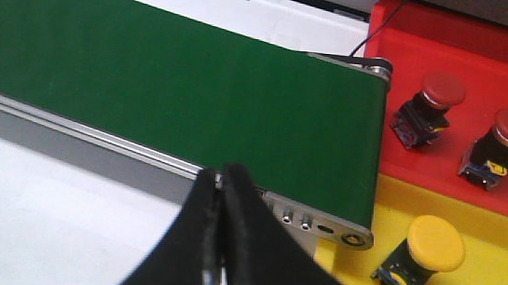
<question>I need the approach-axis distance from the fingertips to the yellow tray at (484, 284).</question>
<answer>19.3 cm</answer>
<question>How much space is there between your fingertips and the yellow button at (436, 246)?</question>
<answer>25.1 cm</answer>
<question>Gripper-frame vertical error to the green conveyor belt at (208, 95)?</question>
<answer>7.7 cm down</answer>
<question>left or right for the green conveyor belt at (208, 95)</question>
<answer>Left</answer>
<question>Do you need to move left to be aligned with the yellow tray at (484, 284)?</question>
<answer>Nope</answer>
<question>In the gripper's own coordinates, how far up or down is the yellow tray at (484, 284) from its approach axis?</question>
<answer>21.4 cm down</answer>
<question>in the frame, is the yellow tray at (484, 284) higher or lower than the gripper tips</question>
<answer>Lower</answer>
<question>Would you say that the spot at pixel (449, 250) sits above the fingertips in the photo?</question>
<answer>Nope</answer>
